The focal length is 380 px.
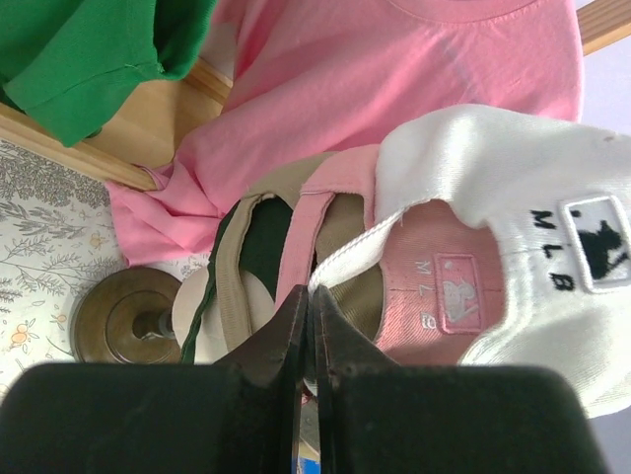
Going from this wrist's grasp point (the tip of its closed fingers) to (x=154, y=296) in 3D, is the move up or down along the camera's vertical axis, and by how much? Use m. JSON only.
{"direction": "down", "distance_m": 0.051}

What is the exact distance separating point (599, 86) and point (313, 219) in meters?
0.61

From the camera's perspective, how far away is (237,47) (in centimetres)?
52.3

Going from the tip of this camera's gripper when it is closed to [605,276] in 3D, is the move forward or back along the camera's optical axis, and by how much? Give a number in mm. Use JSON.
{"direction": "back", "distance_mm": 22}

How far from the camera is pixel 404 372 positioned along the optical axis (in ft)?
0.11

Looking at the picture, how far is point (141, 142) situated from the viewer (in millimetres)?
543

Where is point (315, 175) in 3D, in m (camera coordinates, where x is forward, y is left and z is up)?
(0.177, 0.001, 0.031)

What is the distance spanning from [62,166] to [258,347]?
1.647 ft

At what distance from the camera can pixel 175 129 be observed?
1.923 feet

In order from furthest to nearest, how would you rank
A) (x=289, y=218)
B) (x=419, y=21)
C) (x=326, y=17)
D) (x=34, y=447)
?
(x=326, y=17) > (x=419, y=21) > (x=289, y=218) > (x=34, y=447)

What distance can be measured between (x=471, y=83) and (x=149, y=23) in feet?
0.85

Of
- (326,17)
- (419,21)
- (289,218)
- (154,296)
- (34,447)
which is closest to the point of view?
(34,447)

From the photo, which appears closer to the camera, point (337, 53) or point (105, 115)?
point (105, 115)

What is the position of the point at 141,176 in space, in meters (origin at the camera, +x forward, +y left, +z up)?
(0.485, 0.225, 0.084)

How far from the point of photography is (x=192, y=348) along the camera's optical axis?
0.19 metres

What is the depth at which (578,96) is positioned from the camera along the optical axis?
297mm

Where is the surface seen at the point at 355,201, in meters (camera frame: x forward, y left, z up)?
(0.167, -0.016, 0.018)

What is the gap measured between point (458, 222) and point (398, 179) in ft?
0.10

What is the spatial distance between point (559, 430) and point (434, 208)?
0.14 m

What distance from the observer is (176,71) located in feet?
0.85

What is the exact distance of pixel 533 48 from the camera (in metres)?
0.30

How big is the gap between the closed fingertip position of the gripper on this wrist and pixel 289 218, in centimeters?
4.3

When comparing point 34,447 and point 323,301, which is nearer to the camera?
point 34,447

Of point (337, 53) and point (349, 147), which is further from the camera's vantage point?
point (349, 147)

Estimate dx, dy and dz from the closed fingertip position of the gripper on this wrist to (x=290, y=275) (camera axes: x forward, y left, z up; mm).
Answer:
(4, 7, 6)

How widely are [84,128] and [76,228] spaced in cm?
15.2

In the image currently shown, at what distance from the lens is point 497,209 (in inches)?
5.86
